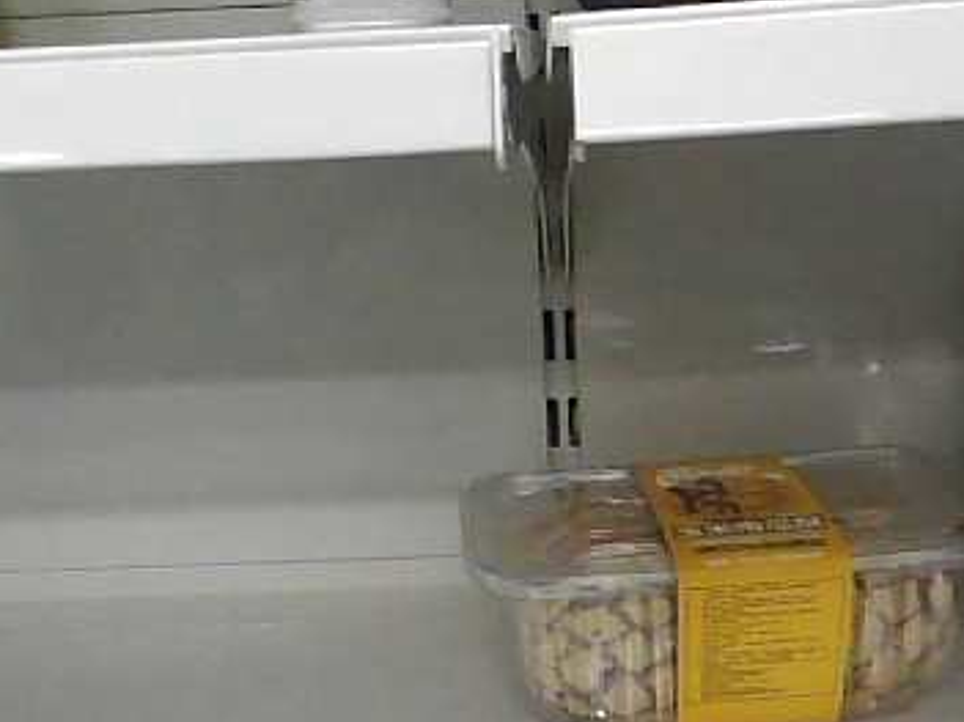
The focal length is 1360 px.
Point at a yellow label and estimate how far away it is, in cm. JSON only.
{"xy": [762, 561], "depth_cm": 55.5}
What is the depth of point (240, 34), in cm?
67.6
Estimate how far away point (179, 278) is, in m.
0.73
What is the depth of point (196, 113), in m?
0.38
